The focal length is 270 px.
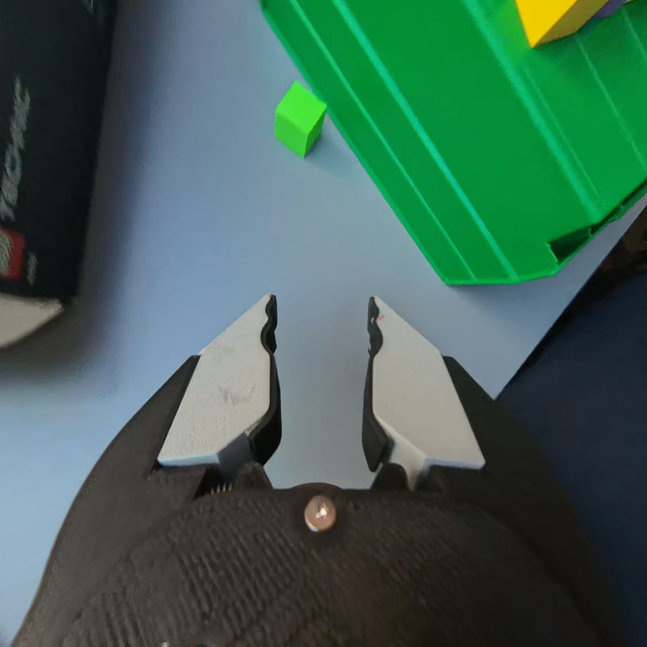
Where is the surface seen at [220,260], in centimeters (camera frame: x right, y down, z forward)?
(-7.1, -4.4, 18.9)

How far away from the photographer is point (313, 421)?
19.9 cm

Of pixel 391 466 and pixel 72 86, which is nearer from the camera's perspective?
pixel 391 466

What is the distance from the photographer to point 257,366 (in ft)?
0.288

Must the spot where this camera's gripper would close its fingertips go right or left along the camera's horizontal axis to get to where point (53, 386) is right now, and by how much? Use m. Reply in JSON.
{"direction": "left", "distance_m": 0.165}

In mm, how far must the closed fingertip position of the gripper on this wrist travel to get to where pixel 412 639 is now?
130

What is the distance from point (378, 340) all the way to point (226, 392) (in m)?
0.055

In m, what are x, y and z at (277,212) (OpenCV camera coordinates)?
(-0.034, -0.081, 0.198)

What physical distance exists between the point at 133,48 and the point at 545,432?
1.281 ft

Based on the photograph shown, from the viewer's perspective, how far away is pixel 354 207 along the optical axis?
0.211m

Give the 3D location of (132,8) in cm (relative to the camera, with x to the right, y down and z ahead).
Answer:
(-12.6, -20.8, 17.9)

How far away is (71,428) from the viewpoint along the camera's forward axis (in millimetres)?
168

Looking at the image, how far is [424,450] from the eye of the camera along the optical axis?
0.210 ft

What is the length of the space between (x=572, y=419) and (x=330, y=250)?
21.2 cm

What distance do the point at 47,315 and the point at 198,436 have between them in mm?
161

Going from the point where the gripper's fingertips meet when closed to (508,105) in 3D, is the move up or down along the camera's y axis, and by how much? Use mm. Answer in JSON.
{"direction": "up", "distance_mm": 87}

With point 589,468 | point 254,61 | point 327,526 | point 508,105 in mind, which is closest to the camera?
point 327,526

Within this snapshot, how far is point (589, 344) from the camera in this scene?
21.6cm

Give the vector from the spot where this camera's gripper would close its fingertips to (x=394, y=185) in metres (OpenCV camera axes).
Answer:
(0.054, -0.089, 0.052)

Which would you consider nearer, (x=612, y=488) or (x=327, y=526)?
(x=327, y=526)

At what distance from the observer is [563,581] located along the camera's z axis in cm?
4.5

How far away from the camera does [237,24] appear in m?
0.194

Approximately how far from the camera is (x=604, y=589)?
0.146m

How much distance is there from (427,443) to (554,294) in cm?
26.7

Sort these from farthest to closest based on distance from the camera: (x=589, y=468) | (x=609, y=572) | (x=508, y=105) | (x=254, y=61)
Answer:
(x=254, y=61) > (x=589, y=468) > (x=609, y=572) > (x=508, y=105)

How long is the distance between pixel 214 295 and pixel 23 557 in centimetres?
19.1

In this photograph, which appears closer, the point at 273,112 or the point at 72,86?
the point at 72,86
